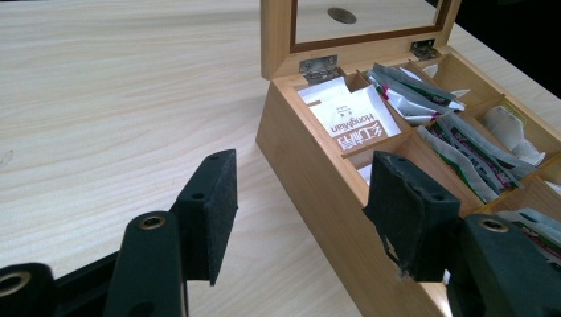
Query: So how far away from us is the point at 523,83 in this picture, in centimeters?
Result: The depth is 45.5 cm.
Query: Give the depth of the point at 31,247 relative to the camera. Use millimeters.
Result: The depth is 180 mm.
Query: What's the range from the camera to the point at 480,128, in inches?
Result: Around 9.3 in.
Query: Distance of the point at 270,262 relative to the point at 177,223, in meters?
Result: The distance is about 0.152 m.
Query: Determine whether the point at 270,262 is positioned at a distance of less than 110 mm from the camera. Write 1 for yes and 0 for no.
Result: 0
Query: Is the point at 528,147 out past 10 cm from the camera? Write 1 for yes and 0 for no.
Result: 1
